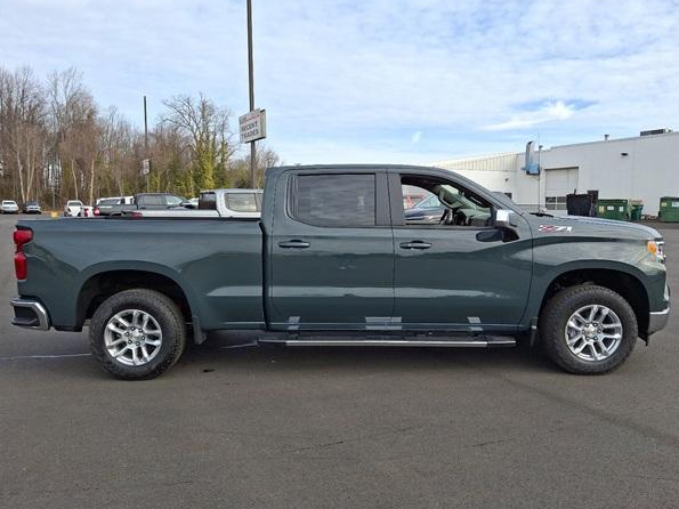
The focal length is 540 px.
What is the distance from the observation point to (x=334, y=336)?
4901 mm

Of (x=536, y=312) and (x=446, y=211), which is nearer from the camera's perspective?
(x=536, y=312)

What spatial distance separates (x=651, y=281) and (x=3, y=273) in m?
12.5

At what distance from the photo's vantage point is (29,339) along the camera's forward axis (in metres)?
6.38

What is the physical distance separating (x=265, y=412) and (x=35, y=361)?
2.88 m

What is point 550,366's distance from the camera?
17.0ft

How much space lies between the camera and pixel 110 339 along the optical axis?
4820 mm

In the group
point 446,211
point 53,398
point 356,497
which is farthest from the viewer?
point 446,211

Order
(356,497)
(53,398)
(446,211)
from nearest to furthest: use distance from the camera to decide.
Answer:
(356,497)
(53,398)
(446,211)

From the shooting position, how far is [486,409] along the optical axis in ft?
13.7

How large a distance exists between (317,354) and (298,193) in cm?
174

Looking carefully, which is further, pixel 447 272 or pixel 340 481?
pixel 447 272

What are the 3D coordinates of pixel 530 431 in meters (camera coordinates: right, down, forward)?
(1.33, 1.24, 3.77)

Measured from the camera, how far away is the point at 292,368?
5223 millimetres

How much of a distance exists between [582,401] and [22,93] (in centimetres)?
7658

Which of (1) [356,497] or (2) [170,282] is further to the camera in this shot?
(2) [170,282]

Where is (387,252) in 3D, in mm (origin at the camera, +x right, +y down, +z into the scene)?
(423, -15, 4775)

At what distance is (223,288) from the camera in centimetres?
482

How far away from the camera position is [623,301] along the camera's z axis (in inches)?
191

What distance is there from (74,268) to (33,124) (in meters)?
71.4

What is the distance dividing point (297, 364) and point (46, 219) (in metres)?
2.69

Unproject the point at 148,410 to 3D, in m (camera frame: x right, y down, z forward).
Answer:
(-1.49, 1.21, 4.20)

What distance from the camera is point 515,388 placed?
4627mm
